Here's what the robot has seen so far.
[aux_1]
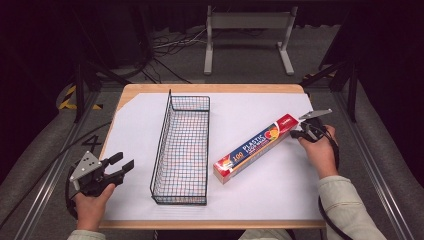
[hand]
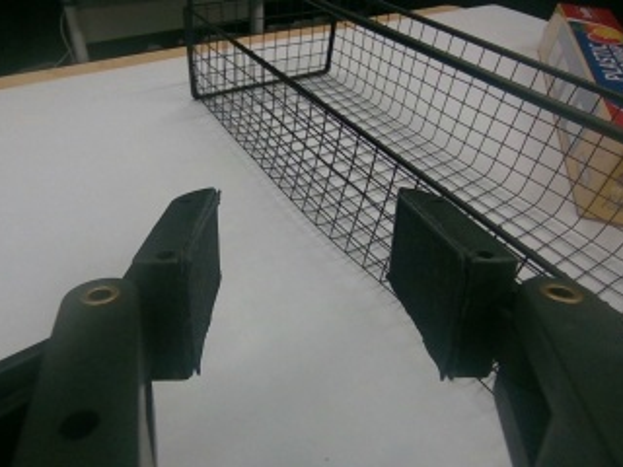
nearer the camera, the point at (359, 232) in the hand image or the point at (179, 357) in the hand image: the point at (179, 357) in the hand image
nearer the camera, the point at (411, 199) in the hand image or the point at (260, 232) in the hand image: the point at (411, 199) in the hand image
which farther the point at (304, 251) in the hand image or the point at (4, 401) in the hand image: the point at (304, 251) in the hand image
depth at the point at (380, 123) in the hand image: 14.4 in
